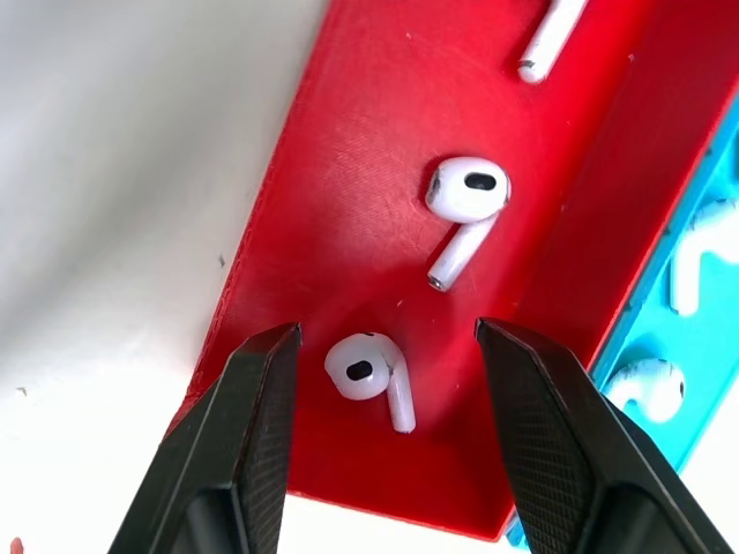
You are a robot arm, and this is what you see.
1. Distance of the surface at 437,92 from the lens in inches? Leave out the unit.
4
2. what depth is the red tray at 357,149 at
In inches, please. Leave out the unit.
4
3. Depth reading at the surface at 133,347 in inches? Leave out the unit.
4
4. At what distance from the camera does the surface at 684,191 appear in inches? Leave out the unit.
3
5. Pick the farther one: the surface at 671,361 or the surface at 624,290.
surface at 671,361
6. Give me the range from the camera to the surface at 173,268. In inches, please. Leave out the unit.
4
